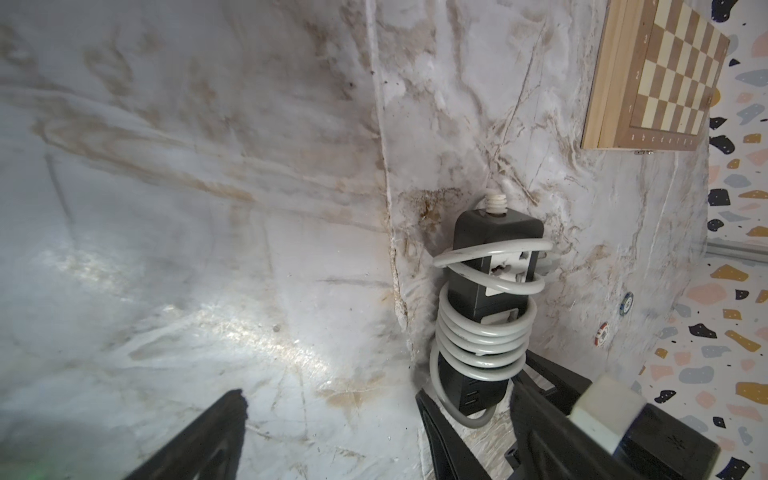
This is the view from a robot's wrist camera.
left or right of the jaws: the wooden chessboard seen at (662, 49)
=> Right.
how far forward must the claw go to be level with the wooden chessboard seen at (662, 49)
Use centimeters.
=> 24.9 centimeters.
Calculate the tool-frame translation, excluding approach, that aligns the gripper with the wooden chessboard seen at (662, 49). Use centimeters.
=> 27.1 centimeters to the right / 13.2 centimeters up.
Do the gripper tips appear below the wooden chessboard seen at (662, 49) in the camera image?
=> Yes.
